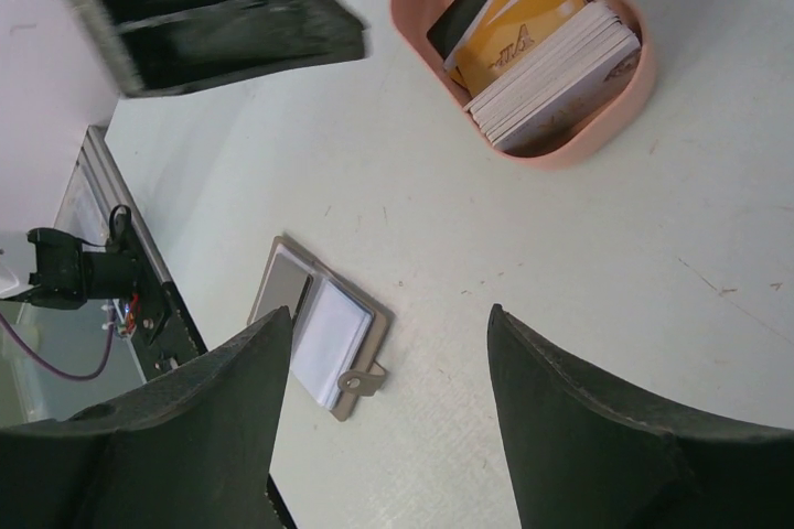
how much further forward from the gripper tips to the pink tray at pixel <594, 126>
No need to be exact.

Approx. 13 centimeters.

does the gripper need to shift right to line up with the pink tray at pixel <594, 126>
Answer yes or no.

Yes.

